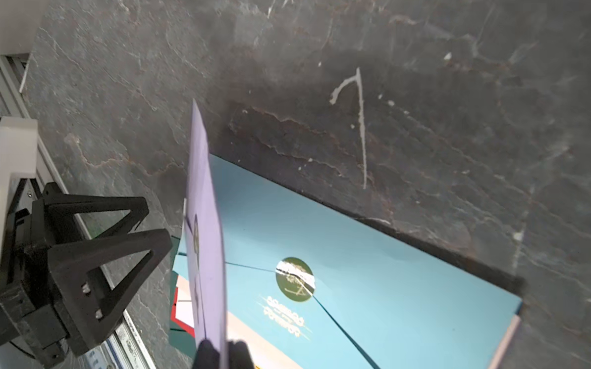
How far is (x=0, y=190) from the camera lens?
0.571ft

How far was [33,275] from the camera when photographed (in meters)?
0.194

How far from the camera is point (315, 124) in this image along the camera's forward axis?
0.227 m

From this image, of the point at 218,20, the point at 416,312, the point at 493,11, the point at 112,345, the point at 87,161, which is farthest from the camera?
the point at 112,345

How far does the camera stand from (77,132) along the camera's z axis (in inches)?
13.66

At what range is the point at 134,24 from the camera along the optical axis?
0.282 meters

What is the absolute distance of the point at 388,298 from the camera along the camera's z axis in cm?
22.5

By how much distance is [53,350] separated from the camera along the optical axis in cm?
19.3

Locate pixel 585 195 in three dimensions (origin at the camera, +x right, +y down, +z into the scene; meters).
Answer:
(0.127, 0.003, 0.181)

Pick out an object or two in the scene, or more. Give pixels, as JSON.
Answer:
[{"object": "lilac envelope", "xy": [206, 229]}]

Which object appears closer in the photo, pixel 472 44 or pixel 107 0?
pixel 472 44

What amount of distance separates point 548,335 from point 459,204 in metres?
0.069

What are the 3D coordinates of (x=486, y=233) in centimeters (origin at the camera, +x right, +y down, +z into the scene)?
(9.6, 2.3, 19.9)

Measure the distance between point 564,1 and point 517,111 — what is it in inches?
1.83

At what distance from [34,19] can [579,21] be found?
585mm

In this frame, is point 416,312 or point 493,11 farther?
point 416,312

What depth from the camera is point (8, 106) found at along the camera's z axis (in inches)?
16.30

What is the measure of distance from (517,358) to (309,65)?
7.40 inches
